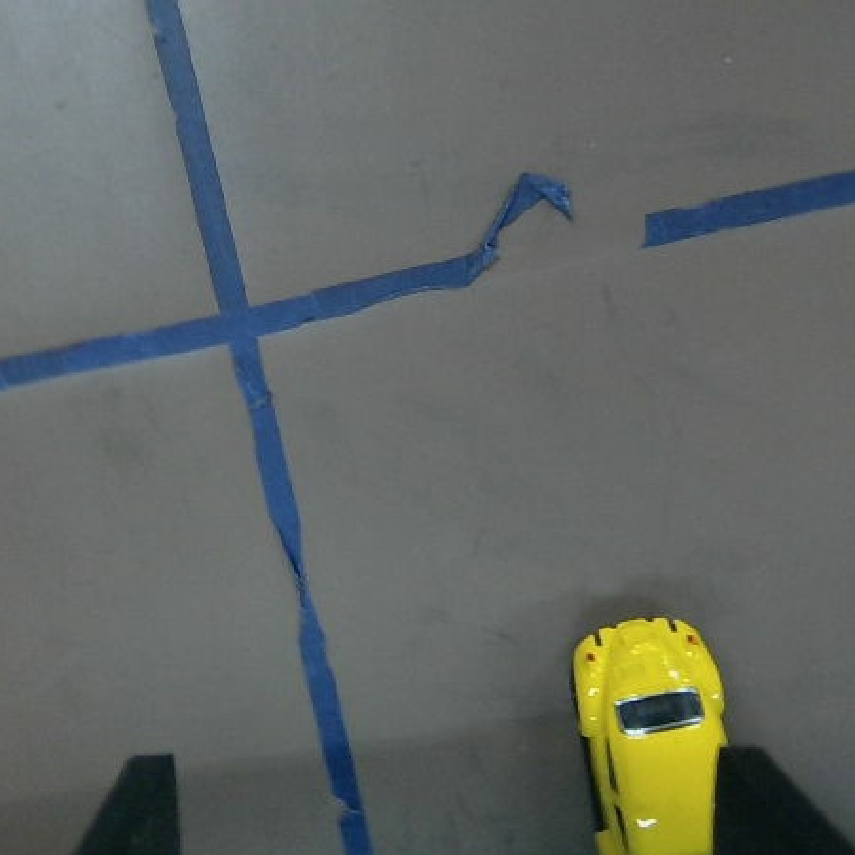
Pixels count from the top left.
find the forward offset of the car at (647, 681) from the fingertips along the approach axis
approximately 11.2 cm
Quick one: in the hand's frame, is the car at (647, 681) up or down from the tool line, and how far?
down 2.3 cm
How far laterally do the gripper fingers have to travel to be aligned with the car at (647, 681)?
right 7.2 cm
